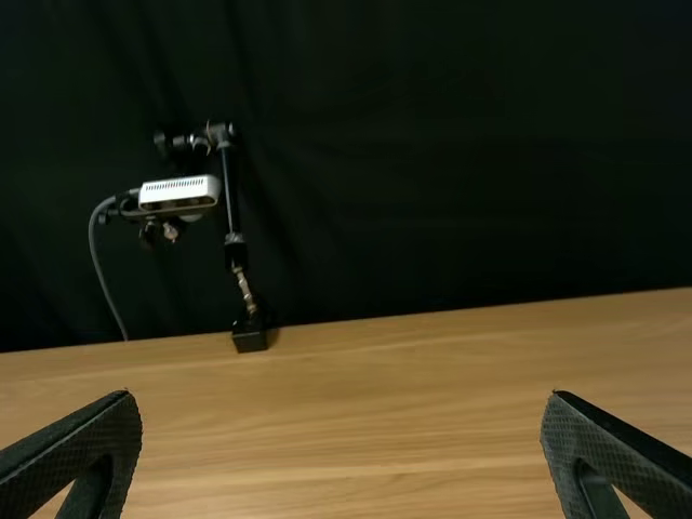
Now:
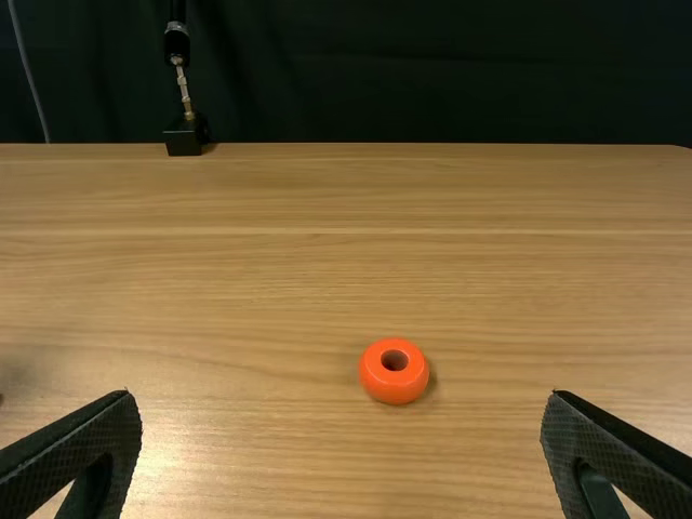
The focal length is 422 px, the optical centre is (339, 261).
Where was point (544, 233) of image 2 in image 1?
hidden
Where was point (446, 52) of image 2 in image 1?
[490, 211]
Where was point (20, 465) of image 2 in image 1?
on the gripper
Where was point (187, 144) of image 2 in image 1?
[254, 344]
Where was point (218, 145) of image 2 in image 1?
[283, 331]
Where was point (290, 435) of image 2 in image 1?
out of view
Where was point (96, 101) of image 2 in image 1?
[161, 281]
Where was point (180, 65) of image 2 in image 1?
[240, 271]
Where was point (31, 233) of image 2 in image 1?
[132, 486]
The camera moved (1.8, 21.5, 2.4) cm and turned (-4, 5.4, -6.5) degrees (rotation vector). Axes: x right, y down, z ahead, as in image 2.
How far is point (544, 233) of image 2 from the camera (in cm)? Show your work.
Same point in image 1: hidden, so can't triangulate
Depth by eye ≈ 41.0 cm
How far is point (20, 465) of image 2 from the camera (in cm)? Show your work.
Same point in image 1: it moves with the camera, so can't triangulate
Depth by eye ≈ 6.2 cm
